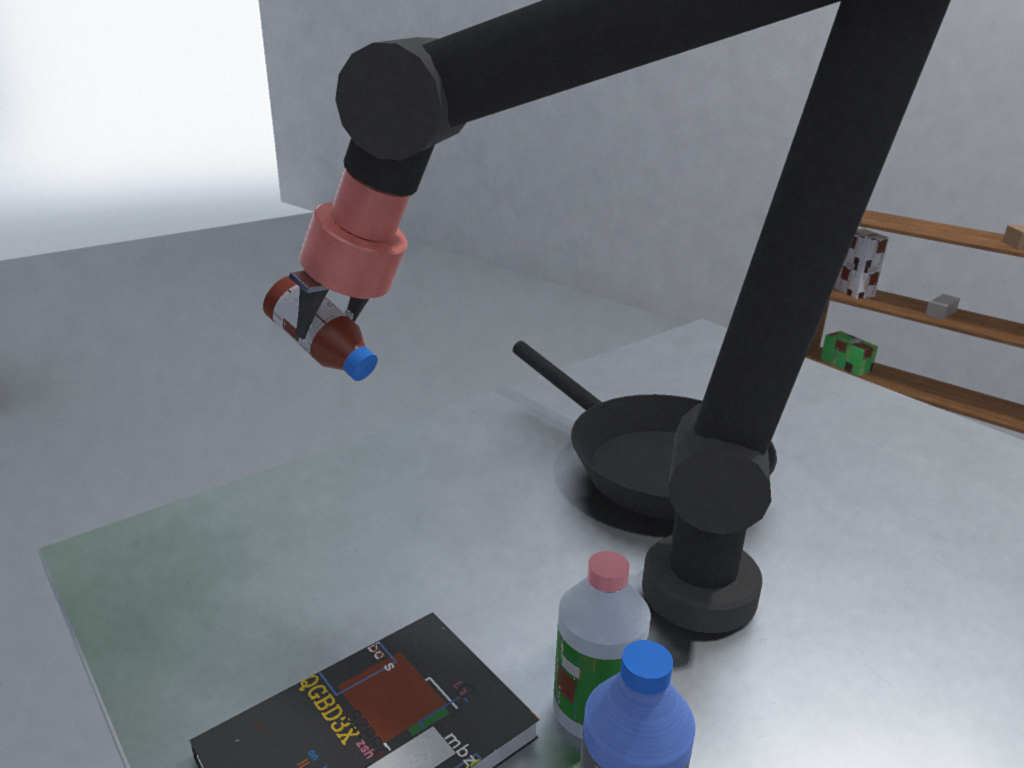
Please tell me the depth of the bottle @ x=638, y=715 as seen from the camera.

18.0 in.

Straight-line distance, the bottle @ x=638, y=715 to the book @ x=381, y=712?

9.1 in.

Which object, the book @ x=381, y=712 or pixel x=742, y=578, has more distance to the camera?

Pixel x=742, y=578.

Tell me the distance from the viewpoint to pixel x=554, y=707.

24.5 in.

Quick one: depth of pixel x=518, y=0?

142.4 in.

